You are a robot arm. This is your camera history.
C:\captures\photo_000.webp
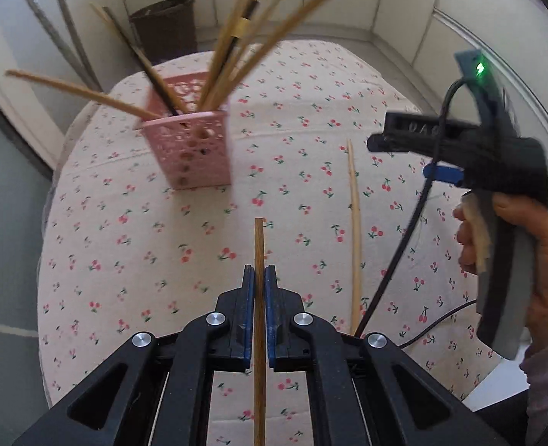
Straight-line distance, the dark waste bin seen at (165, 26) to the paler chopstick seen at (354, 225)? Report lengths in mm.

870 mm.

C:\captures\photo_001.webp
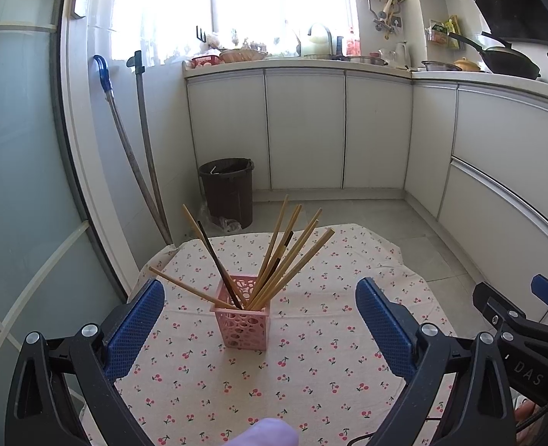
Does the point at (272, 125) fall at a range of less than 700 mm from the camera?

No.

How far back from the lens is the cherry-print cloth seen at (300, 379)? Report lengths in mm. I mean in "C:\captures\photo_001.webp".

285 mm.

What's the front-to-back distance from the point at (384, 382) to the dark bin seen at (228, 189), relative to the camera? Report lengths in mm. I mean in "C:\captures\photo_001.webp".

736 mm.

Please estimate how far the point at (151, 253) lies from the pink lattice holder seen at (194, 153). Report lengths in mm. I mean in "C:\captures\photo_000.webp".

108 mm.

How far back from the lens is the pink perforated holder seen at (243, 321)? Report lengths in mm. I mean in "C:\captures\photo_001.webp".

294 mm.

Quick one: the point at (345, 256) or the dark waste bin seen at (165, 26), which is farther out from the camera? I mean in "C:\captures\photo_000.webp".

The dark waste bin seen at (165, 26).

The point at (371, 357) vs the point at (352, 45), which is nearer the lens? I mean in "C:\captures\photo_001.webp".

The point at (371, 357).

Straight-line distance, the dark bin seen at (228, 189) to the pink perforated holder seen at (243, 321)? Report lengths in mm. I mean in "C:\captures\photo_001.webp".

769 mm.

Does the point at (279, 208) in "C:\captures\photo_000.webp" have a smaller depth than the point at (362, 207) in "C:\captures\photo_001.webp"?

Yes.

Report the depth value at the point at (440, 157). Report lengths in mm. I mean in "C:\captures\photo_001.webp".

872 mm.

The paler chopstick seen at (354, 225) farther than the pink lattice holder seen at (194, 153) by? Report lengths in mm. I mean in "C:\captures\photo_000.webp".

40 mm.

